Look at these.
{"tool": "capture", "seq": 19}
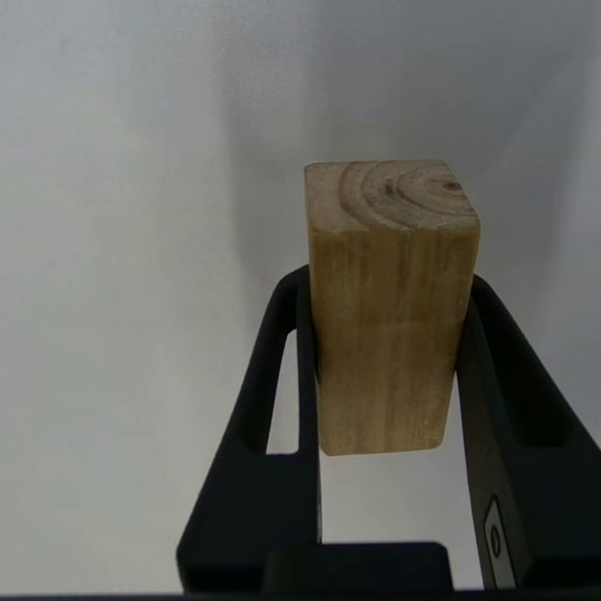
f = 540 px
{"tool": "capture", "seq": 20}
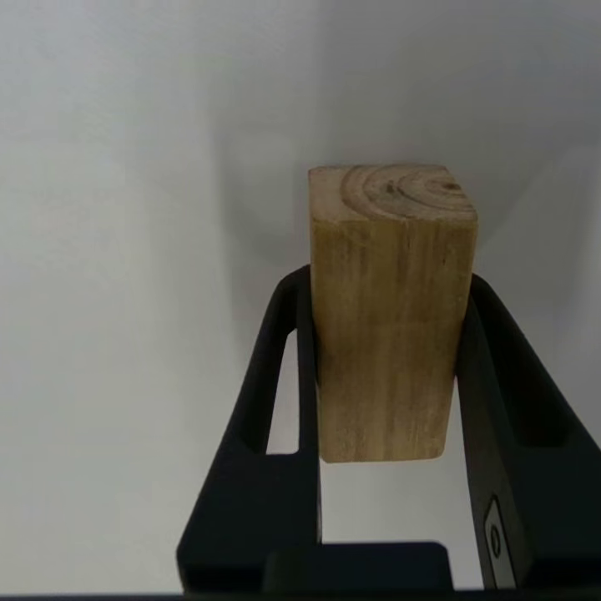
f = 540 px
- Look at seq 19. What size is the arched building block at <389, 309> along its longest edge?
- 6.3 cm or so.
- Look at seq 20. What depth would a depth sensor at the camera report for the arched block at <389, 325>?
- Maybe 10.0 cm.
